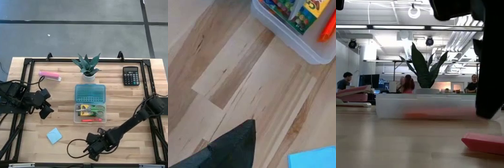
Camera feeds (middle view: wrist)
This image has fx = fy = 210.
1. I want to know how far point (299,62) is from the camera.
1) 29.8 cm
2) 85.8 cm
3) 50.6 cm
1) 29.8 cm
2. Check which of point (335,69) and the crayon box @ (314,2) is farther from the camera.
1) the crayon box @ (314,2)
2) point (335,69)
2) point (335,69)
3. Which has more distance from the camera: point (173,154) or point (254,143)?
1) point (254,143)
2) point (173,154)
2) point (173,154)
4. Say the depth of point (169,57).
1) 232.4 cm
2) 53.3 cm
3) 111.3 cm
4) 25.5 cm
4) 25.5 cm
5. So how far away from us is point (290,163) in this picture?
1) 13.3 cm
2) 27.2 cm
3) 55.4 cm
2) 27.2 cm
